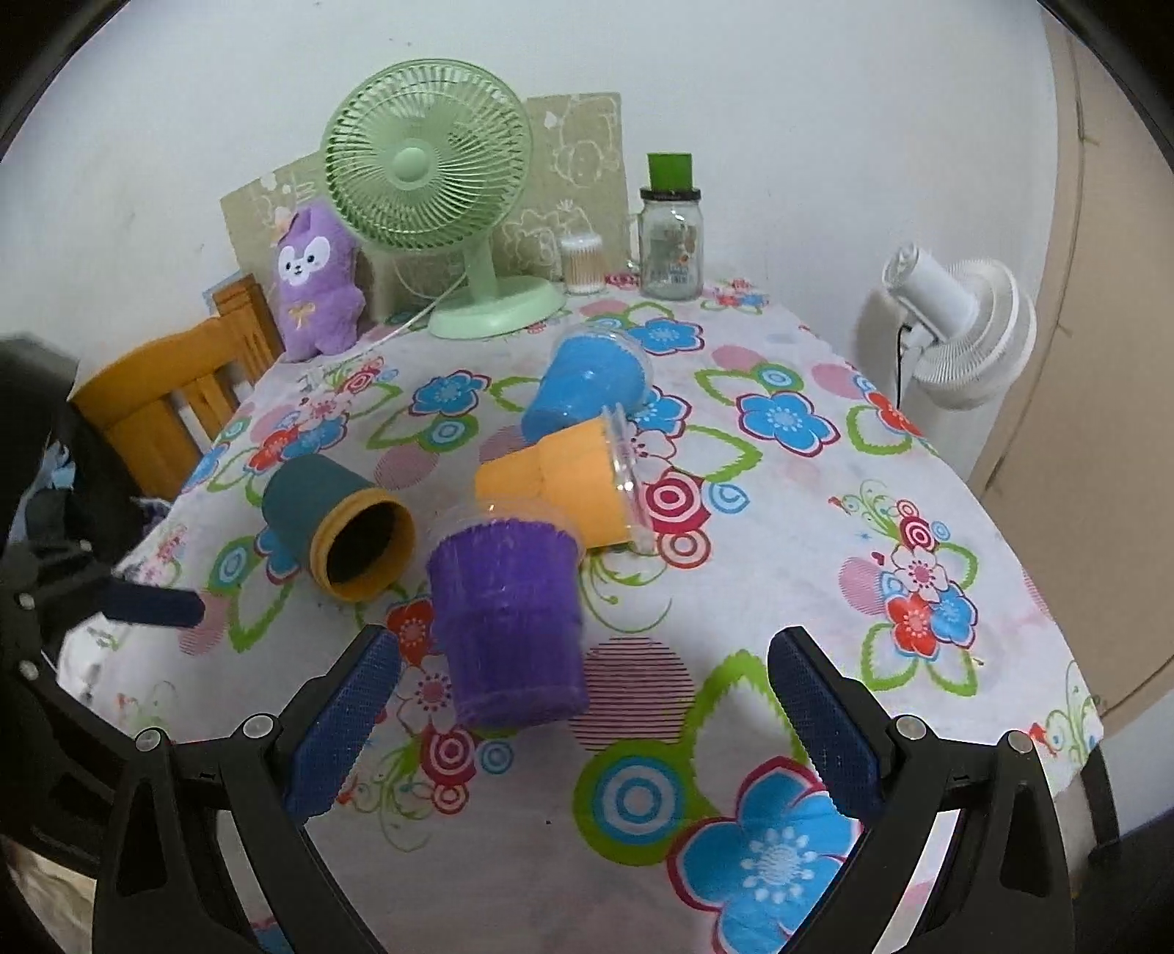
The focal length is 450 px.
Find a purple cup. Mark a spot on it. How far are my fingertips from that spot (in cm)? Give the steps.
Where the fingertips would meet: pixel (587, 626), depth ≈ 12.9 cm
Purple cup: pixel (503, 564), depth ≈ 16.7 cm
Forward = object depth - fingertip depth = 16.7 - 12.9 = 3.8 cm
Right of the fingertips ≈ -3.1 cm
Down from the fingertips ≈ -1.3 cm
Straight-line distance = √(forward² + right² + down²) = √(3.8² + (-3.1)² + (-1.3)²) = 5.1 cm
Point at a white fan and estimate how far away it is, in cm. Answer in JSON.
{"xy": [955, 332], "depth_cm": 50.1}
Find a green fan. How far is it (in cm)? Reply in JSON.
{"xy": [425, 153], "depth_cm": 29.7}
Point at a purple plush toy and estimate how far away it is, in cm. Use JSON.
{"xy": [320, 299], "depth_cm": 47.4}
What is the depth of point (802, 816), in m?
0.138
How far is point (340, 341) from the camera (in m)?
0.516
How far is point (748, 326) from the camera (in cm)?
44.8
